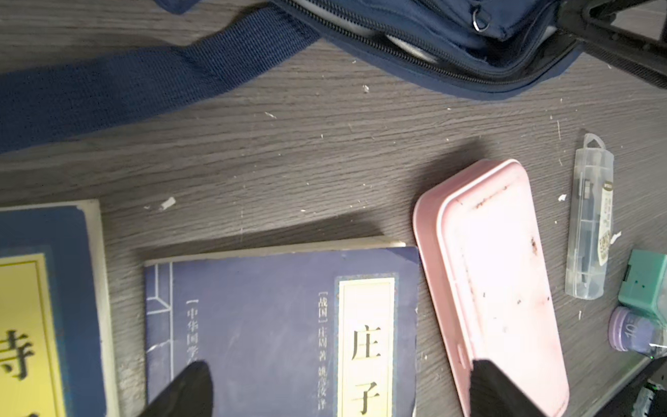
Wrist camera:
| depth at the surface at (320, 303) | 0.174 m |
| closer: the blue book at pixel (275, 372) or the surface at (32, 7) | The surface at (32, 7) |
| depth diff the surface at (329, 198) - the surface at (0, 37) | 0.071 m |
